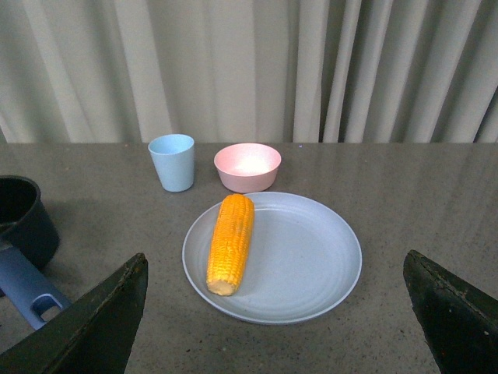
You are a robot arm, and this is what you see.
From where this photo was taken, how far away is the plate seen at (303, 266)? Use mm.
397 mm
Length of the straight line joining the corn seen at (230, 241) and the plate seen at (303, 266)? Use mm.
101 mm
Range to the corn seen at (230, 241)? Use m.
0.378 m
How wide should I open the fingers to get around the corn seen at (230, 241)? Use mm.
46 mm
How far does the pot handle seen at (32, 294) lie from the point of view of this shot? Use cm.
26.6 cm
